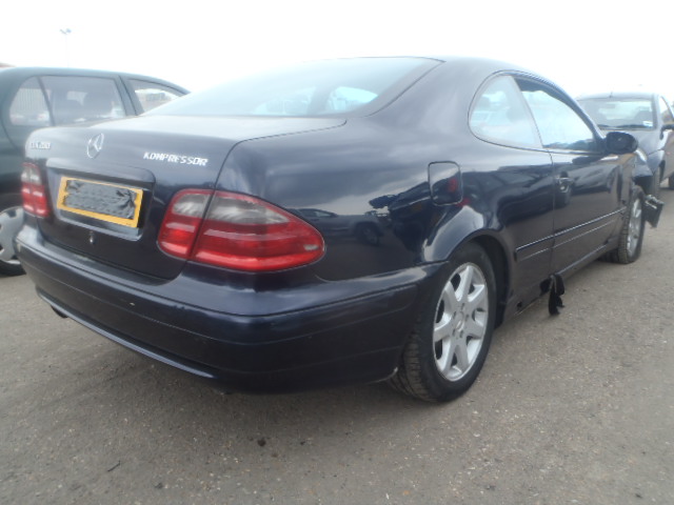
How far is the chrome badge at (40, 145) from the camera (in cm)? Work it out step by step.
Endpoints: (29, 143), (50, 143)
Actual span: about 8.1 cm
Apparent span = 50 - 29 = 21 px
Focal length: about 550 px
Distance from the camera = focal length * actual span / apparent span = 550 * 8.1 / 21 = 212.1 cm
